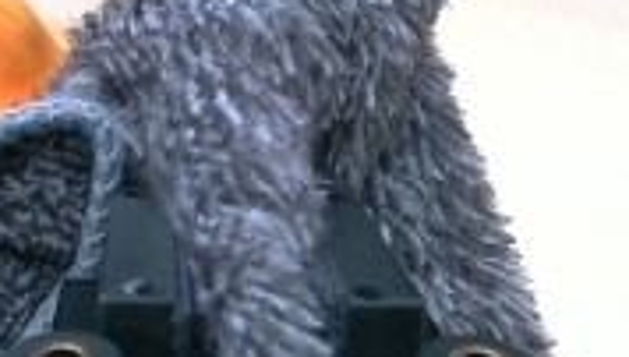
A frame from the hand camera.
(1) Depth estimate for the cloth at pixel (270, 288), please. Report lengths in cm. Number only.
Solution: 7.7
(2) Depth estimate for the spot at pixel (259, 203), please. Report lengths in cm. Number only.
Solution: 8.3
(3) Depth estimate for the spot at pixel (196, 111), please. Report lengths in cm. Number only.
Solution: 8.7
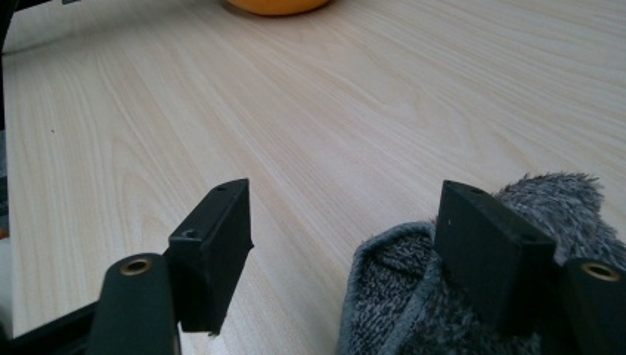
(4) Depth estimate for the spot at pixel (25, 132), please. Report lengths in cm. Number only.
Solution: 24.1
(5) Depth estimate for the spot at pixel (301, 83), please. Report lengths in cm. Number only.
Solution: 23.9
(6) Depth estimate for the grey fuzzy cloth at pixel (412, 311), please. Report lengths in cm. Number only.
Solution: 12.0
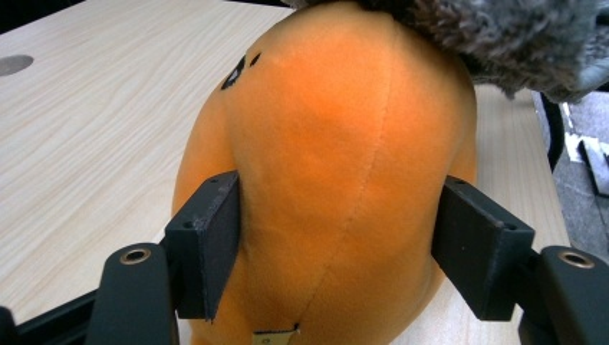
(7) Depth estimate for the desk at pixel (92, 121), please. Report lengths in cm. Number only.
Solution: 26.2
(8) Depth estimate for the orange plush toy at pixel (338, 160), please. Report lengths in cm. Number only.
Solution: 7.3
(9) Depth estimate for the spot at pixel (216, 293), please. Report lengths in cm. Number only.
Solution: 7.2
